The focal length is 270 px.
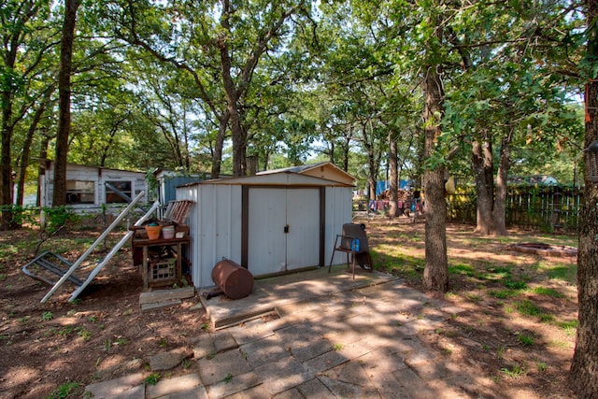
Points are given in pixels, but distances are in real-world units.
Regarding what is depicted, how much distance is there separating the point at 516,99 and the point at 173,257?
5599 mm

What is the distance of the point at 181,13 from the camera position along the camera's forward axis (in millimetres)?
7375

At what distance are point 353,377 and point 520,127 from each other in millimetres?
2614

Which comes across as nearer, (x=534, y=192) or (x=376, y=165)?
(x=534, y=192)

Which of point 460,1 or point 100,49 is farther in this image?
point 100,49

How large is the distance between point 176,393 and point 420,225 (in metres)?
12.1

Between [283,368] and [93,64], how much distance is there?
1263cm

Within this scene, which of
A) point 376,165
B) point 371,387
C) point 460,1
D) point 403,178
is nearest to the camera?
point 371,387

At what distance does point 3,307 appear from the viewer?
415 centimetres

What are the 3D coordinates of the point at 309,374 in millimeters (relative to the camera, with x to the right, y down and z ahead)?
(100, 1628, 2555)

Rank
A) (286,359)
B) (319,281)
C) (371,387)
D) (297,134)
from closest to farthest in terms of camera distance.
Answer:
(371,387) < (286,359) < (319,281) < (297,134)

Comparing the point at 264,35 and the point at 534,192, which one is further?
the point at 534,192

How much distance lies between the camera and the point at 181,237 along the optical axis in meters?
4.65

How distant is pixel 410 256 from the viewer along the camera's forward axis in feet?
22.4

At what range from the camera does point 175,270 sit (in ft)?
15.9

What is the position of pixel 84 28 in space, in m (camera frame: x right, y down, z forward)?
(-7.39, -5.89, 9.45)

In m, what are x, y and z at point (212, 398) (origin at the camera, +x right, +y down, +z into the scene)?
(-0.72, 1.66, 2.29)

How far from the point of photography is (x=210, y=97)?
1229 centimetres

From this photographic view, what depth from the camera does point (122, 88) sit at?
12.0 metres

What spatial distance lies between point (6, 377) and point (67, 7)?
9136 millimetres

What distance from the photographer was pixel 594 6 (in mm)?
2123

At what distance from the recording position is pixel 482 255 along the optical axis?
682 centimetres

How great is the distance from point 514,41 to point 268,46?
814cm
